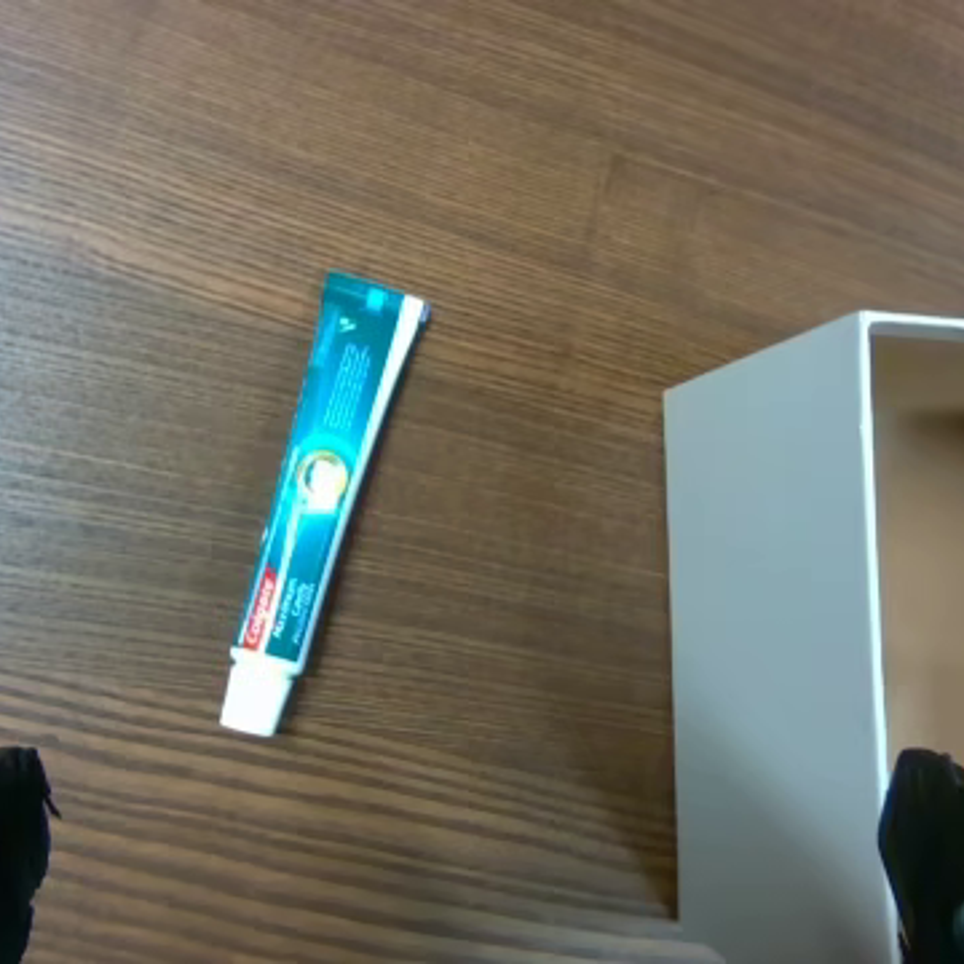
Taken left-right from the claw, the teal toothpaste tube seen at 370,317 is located 31mm to the left.
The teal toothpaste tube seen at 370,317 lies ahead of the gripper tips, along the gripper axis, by 201mm.
